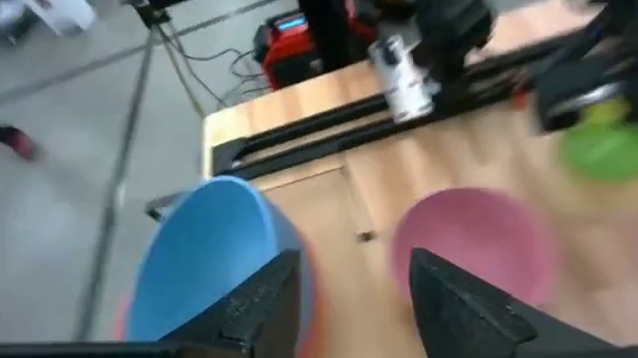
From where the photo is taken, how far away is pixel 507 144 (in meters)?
0.505

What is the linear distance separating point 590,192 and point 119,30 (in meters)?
3.429

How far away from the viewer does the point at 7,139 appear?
2349 mm

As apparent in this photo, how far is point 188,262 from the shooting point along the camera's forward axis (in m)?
0.288

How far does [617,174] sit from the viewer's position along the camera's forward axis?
0.430 m

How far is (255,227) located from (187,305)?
0.082m

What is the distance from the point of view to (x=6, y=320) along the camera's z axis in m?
1.768

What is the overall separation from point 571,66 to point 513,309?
25.0cm

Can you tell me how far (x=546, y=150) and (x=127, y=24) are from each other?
11.009ft

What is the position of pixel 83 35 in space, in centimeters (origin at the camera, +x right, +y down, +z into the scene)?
(-193.0, -118.1, 320.4)

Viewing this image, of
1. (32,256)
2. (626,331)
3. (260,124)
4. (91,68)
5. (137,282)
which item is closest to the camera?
(137,282)

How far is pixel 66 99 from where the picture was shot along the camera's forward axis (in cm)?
271.4

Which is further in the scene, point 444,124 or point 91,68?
point 91,68

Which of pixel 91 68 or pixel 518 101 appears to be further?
pixel 91 68

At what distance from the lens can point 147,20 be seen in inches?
34.43

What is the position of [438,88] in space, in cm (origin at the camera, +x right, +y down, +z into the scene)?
(16.6, -12.5, 53.9)

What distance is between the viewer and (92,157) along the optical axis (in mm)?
2258

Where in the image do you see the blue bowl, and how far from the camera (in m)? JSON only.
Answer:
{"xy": [205, 258], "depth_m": 0.290}
